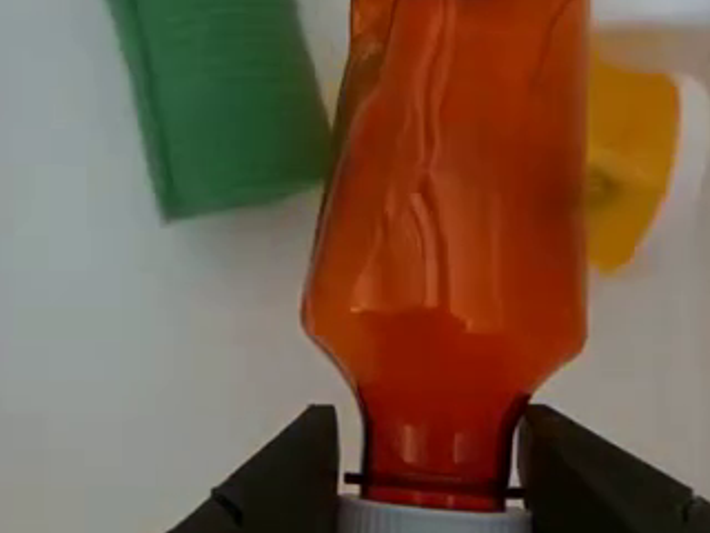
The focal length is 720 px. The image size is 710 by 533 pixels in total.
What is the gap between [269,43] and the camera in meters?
0.149

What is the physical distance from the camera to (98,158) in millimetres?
175

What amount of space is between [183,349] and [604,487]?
0.406 ft

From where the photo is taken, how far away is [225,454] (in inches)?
7.05

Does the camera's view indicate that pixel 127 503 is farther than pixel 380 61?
Yes

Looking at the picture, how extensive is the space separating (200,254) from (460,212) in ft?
0.326

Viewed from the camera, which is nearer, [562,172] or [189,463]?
[562,172]

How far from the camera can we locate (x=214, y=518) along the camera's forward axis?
0.068 m

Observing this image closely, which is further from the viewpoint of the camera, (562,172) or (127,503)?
(127,503)

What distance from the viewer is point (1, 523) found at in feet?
0.572

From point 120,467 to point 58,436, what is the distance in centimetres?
1.7

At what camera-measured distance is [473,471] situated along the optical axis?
0.293 ft

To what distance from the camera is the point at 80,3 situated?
0.175 meters

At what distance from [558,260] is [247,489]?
0.050 m

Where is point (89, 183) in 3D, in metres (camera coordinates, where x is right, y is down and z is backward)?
(-0.064, -0.020, -0.175)

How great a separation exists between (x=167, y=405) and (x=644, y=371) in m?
0.124

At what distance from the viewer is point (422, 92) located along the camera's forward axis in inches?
3.69

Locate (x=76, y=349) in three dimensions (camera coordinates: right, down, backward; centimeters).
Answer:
(-6.8, 2.1, -17.5)

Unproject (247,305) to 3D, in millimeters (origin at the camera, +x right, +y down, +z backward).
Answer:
(-27, 10, -178)

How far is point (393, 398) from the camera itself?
91mm

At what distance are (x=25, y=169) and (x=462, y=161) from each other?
0.124m
